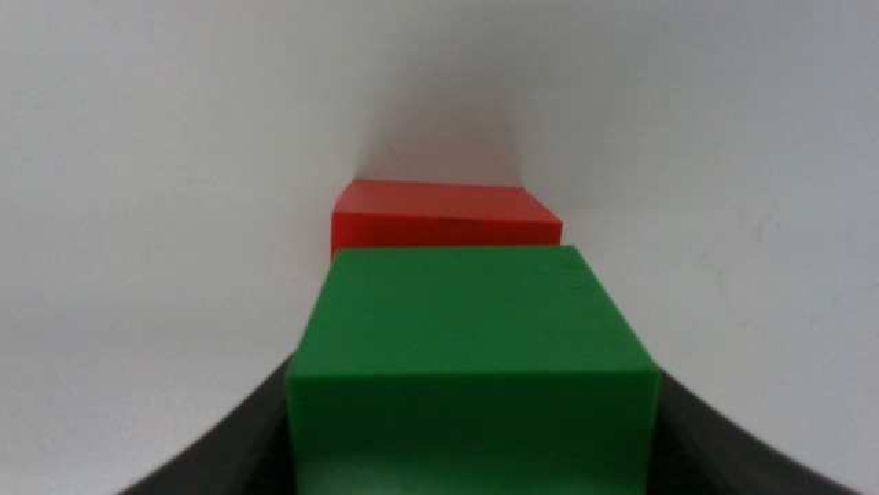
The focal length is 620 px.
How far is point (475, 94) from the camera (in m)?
0.176
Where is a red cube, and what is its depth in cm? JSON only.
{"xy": [389, 213], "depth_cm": 13.5}
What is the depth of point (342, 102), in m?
0.173
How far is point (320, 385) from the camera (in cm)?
8.2
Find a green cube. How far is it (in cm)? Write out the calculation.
Pixel: (474, 371)
Edges: (288, 372), (657, 369)
Apparent span = √((657 - 288)² + (372 - 369)²) = 369 px
Actual span ≈ 5.0 cm
Depth = focal length × actual span / apparent span = 620 × 5.0 / 369 = 8.4 cm
